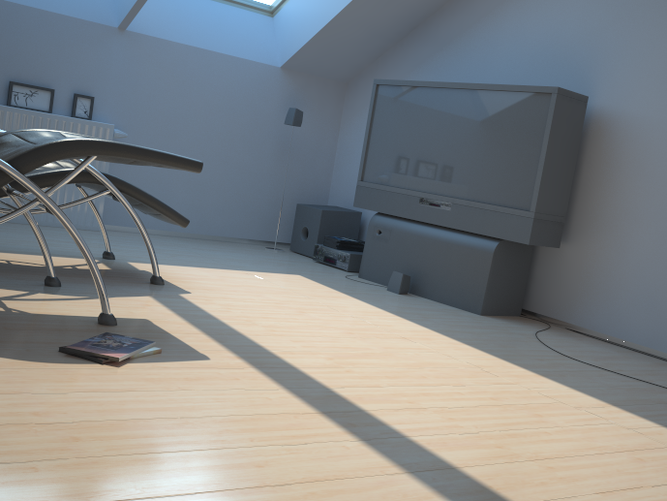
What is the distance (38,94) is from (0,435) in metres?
4.59

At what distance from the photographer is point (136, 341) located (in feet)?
10.2

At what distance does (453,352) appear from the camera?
157 inches

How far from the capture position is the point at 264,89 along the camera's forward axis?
23.6ft

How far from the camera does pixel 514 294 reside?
5.51 metres

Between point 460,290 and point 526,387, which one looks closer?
point 526,387

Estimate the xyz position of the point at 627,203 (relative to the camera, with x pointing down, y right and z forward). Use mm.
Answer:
(-284, 1756, 5048)

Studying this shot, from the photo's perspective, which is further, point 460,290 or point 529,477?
point 460,290

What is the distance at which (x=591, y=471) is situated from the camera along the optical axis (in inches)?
98.2

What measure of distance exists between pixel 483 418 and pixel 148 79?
461cm

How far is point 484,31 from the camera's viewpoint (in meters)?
6.21

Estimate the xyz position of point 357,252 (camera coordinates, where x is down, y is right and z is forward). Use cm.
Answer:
(2, 19, 666)

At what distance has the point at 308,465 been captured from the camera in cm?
219

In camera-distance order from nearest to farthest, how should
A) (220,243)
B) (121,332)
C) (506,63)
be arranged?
(121,332)
(506,63)
(220,243)

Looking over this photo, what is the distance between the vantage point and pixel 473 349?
13.6 ft

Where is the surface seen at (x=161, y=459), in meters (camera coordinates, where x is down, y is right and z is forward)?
(0.50, -0.41, 2.08)

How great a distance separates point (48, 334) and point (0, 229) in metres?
2.91

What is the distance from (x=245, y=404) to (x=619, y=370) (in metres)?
2.31

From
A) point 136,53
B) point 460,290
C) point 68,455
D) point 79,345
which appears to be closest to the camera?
point 68,455

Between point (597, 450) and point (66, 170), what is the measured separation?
285 cm

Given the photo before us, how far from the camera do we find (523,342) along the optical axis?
180 inches

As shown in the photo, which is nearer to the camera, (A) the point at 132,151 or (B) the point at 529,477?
(B) the point at 529,477

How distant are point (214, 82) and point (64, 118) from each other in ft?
4.13
